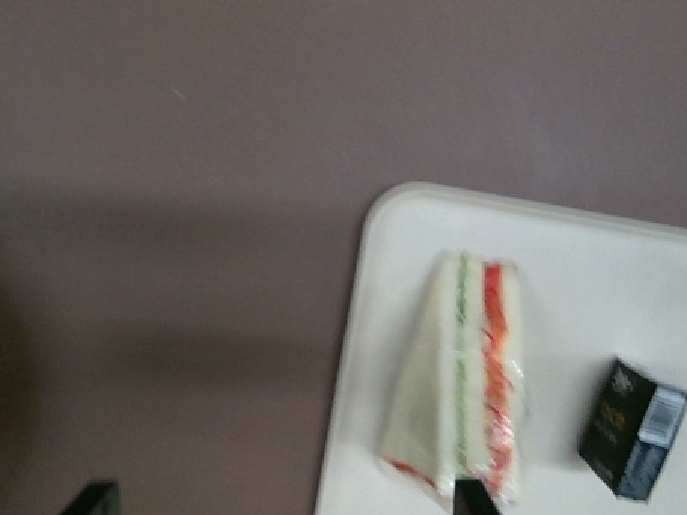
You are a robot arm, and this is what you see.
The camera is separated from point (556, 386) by 0.378 m.
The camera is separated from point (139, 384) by 0.375 m.
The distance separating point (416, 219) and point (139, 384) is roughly 0.203 m.
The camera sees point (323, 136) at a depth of 0.357 m.
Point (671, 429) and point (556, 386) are 0.073 m apart.
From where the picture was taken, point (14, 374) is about 0.370 m away.
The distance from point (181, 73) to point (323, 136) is 0.091 m.
